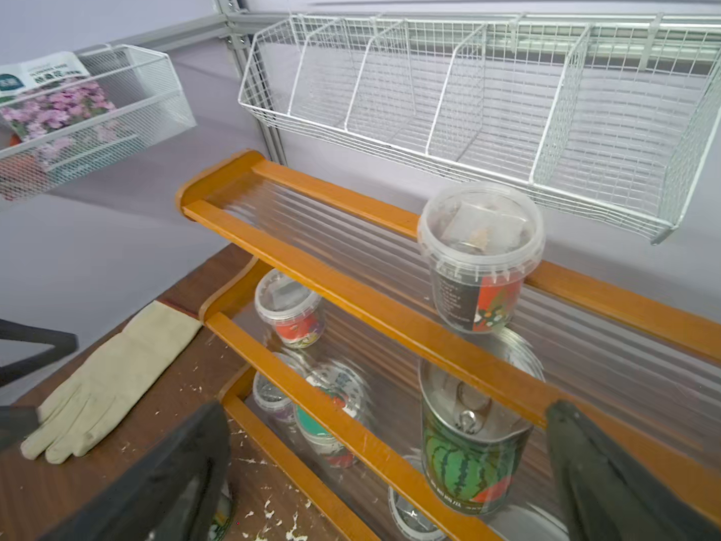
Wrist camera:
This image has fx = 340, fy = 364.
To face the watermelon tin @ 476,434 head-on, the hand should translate 50 mm to the right and 88 mm down.
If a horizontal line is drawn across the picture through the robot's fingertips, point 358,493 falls below it.
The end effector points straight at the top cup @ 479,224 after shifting 54 mm to the right and 4 mm up.
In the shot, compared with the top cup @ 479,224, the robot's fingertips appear lower.
